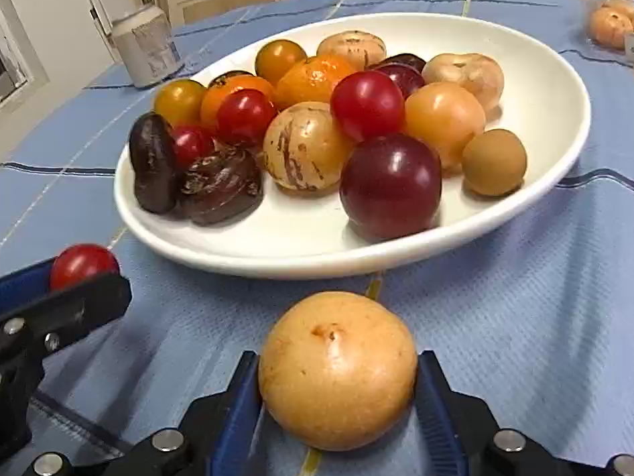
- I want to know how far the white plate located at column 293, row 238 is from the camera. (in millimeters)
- Around 174 mm.
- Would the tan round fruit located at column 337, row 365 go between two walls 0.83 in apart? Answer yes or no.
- No.
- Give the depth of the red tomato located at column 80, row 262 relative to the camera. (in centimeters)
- Around 12.7 cm.
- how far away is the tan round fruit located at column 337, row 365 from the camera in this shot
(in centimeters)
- Around 10.0 cm.
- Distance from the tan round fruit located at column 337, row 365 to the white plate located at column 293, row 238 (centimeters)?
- Around 8.4 cm.
